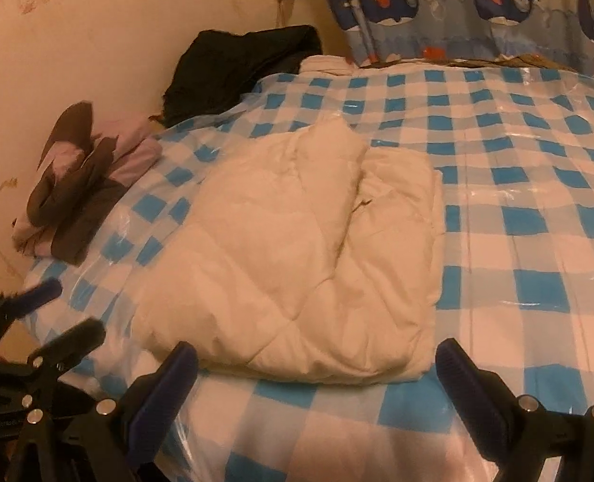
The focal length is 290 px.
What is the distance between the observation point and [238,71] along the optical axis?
2.625 ft

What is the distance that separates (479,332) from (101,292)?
522mm

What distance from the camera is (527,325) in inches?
7.62

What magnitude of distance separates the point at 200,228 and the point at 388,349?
0.668ft

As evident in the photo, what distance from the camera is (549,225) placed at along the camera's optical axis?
256mm

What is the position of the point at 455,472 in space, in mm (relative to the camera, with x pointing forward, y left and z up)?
(138, -112, -165)

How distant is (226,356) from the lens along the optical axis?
0.697 ft

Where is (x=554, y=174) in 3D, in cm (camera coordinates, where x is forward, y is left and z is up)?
(30.8, -38.4, 11.2)

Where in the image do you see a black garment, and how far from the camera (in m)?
(239, 68), 0.799 m

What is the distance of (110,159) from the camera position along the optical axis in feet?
1.61

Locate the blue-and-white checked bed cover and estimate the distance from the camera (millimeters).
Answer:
[544,239], 248 millimeters

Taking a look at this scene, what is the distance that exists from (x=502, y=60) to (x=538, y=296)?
824mm

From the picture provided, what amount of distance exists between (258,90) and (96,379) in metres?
0.82

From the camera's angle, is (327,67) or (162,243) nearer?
(162,243)

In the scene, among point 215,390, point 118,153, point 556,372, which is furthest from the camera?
point 118,153

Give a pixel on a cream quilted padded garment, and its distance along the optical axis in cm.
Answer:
[301,258], 22.6 cm

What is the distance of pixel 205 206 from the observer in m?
0.30

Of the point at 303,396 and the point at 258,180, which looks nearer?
the point at 303,396

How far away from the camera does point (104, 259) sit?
0.46m

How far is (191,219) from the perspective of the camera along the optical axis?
0.31 meters
